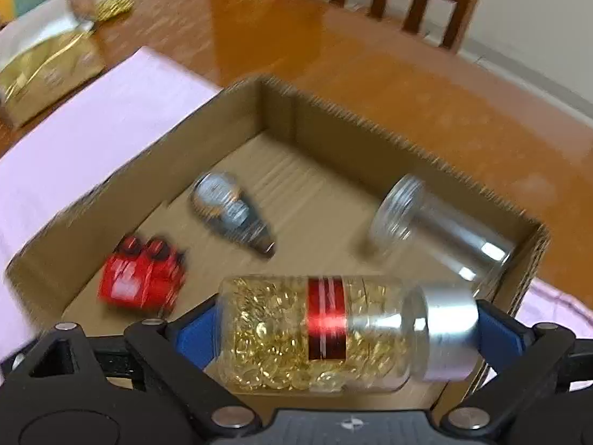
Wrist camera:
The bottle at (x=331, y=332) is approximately 0.04 m in width.
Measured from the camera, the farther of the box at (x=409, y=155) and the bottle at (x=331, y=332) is the box.
